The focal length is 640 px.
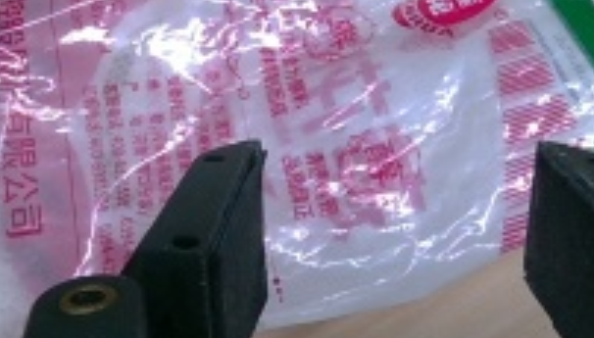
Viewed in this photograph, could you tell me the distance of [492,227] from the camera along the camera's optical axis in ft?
0.451

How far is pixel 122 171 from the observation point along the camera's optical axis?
0.163 m

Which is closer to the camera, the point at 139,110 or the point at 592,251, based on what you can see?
the point at 592,251

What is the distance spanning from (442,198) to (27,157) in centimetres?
10.0

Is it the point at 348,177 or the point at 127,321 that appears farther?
the point at 348,177

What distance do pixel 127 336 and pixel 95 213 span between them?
0.096m

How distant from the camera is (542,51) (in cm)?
15.6

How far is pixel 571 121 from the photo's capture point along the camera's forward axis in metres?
0.143

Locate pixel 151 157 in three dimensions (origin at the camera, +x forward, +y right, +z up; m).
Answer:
(0.165, -0.036, 0.003)

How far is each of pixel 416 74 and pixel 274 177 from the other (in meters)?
0.045

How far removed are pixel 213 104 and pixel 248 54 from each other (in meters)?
0.017

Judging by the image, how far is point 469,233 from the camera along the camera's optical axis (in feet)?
0.455

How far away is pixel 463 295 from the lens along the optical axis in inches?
6.63

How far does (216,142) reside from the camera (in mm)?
167

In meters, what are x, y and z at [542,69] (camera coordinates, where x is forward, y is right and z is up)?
(0.153, 0.060, 0.025)

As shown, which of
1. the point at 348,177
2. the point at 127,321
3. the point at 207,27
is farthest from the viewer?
the point at 207,27

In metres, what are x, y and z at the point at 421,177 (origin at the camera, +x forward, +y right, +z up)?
(0.149, 0.030, -0.002)

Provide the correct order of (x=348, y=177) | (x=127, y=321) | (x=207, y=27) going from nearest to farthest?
(x=127, y=321) < (x=348, y=177) < (x=207, y=27)

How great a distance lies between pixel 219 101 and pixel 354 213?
0.159ft

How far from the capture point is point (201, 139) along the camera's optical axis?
0.167 metres

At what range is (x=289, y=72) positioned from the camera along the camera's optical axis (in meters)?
0.172

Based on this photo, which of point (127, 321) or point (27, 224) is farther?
point (27, 224)
